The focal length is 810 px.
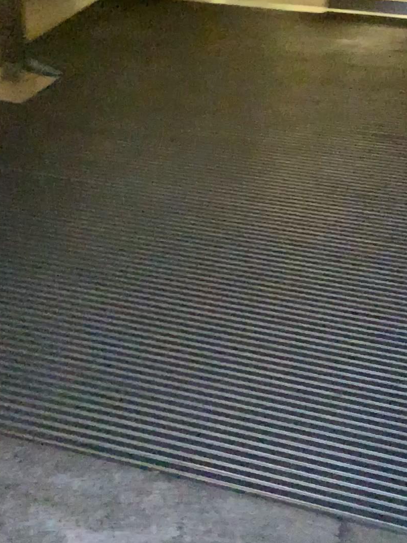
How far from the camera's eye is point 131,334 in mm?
2424

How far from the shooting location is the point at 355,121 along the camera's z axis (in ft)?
12.6

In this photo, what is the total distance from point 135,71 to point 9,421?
268 centimetres

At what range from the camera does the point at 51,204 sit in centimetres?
307

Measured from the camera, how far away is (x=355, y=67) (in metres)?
4.47

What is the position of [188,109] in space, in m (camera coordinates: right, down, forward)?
(-0.07, -0.79, 3.91)

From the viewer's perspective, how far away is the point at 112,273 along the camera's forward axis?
270 cm

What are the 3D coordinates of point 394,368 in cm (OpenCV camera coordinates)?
(54, 27, 232)

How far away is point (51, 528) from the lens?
1.81m

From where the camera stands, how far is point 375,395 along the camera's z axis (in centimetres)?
223

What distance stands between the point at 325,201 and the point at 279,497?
4.97 ft

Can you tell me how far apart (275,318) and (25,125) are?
177 centimetres

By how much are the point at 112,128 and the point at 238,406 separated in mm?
1890

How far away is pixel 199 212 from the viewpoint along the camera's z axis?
306cm

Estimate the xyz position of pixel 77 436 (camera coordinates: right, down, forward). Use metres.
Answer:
(-0.32, 0.42, 2.05)

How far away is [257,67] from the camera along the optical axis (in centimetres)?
443
